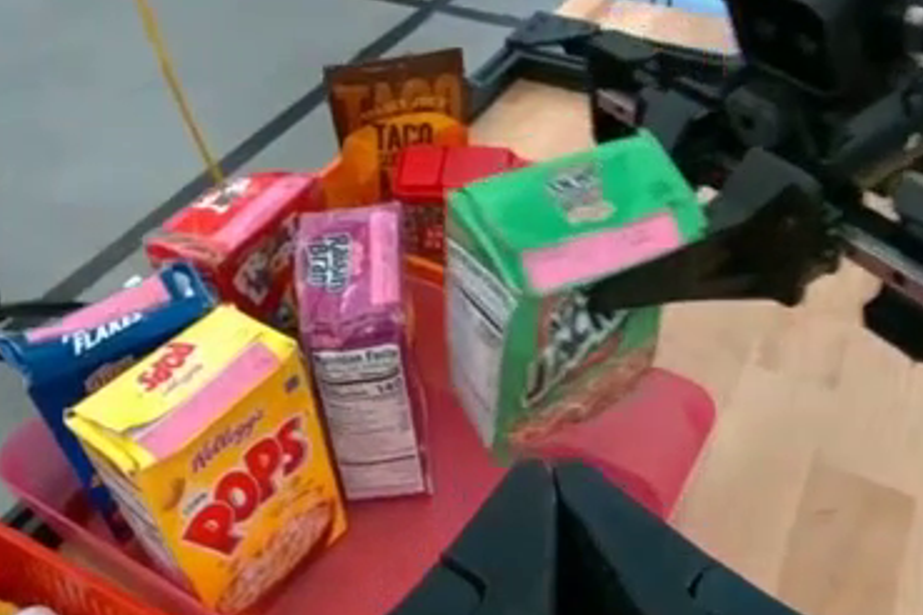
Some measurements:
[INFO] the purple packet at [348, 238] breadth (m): 0.038
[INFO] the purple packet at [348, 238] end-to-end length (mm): 128
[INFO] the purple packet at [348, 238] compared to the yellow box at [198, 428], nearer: yellow box
